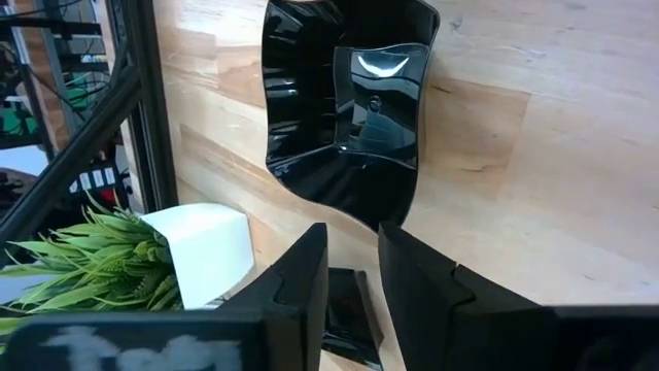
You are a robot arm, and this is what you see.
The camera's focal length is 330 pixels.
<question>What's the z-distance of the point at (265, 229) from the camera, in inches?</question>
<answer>10.7 inches</answer>
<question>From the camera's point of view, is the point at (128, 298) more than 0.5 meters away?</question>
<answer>Nope</answer>
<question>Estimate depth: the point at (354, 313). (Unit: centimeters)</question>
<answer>19.8 centimeters</answer>
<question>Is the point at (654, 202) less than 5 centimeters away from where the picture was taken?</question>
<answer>Nope</answer>
